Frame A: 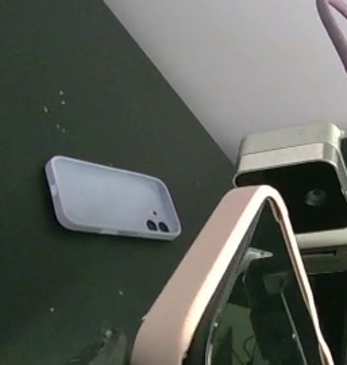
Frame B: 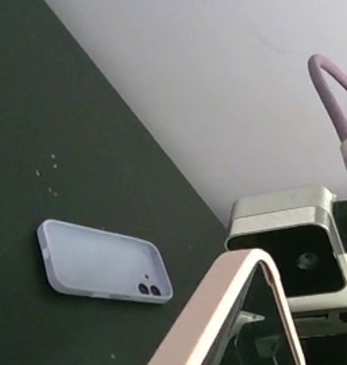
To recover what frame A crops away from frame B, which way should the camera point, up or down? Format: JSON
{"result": "up"}
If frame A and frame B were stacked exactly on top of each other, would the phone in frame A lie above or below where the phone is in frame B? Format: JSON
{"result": "above"}
